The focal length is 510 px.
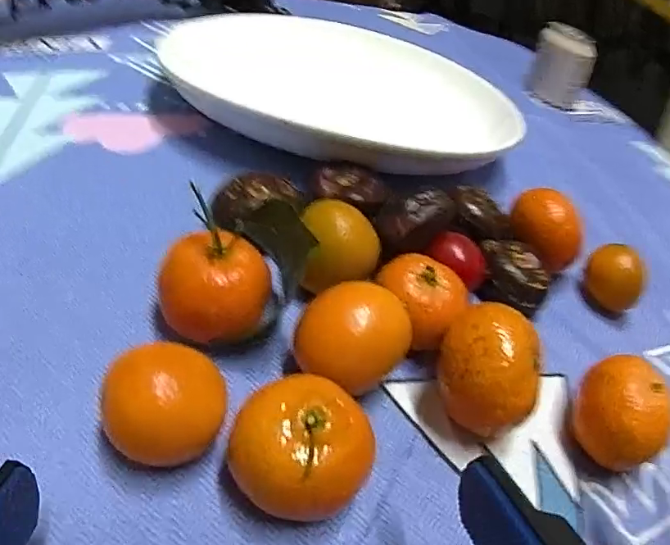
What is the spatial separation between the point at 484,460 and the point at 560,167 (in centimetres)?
33.1

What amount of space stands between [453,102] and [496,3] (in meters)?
0.93

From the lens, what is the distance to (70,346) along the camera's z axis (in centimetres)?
15.7

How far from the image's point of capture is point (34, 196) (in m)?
0.21

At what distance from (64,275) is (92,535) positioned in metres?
0.11

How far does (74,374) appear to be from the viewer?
0.15 metres

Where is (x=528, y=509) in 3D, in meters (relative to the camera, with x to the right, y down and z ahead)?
(0.039, 0.044, 0.084)

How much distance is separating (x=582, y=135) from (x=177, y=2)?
16.88 inches

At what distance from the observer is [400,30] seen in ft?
1.88

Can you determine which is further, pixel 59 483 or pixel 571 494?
pixel 571 494

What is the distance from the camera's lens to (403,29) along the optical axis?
0.58 metres

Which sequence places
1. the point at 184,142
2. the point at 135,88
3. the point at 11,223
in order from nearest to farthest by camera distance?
the point at 11,223 < the point at 184,142 < the point at 135,88

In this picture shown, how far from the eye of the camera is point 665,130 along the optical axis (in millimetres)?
1342

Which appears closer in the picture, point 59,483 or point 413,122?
point 59,483

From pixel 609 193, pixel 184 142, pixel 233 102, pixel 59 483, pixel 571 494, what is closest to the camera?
pixel 59 483

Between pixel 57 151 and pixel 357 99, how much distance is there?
0.21 meters

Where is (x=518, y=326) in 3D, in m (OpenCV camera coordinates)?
(0.062, 0.017, 0.160)

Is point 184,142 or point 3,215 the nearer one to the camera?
point 3,215

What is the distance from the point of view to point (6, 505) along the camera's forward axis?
79 mm

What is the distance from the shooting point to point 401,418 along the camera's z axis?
0.17 metres

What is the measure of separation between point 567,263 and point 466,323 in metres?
0.11

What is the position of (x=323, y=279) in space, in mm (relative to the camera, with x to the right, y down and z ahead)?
(-4, 3, 191)

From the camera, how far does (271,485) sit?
0.12 m
